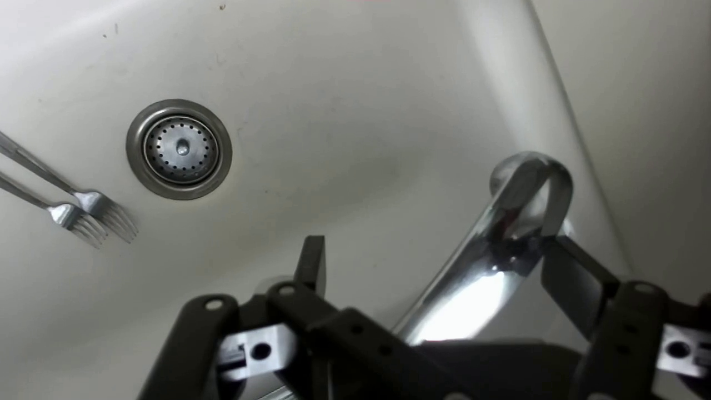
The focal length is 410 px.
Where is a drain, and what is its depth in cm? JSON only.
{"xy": [179, 146], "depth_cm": 46.8}
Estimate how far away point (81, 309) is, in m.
0.465
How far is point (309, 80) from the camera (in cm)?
46.8
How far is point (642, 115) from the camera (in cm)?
32.9
